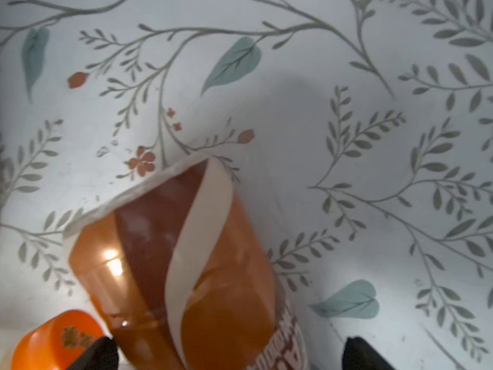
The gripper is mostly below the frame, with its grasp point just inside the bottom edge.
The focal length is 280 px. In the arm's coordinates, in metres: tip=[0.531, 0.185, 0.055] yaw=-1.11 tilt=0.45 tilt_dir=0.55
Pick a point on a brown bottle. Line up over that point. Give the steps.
Brown bottle: at (191, 295)
Going straight down, the gripper lands at: (227, 353)
Offset right in the image: about -0.008 m
Offset up in the image: about 0.026 m
Image right, in the arm's axes = (cos(yaw), sin(yaw)) = (cos(-1.11), sin(-1.11)) = (0.445, -0.896)
Image up, in the arm's axes = (-sin(yaw), cos(yaw)) = (0.896, 0.445)
Move = offset right * image right + offset up * image up = -0.008 * (0.445, -0.896) + 0.026 * (0.896, 0.445) = (0.020, 0.019) m
Target = tip + move = (0.531, 0.185) + (0.020, 0.019) = (0.551, 0.204) m
Length of the move = sqrt(0.020^2 + 0.019^2) = 0.028 m
Lined up already (within 0.02 m)? 0.028 >= 0.02, so no
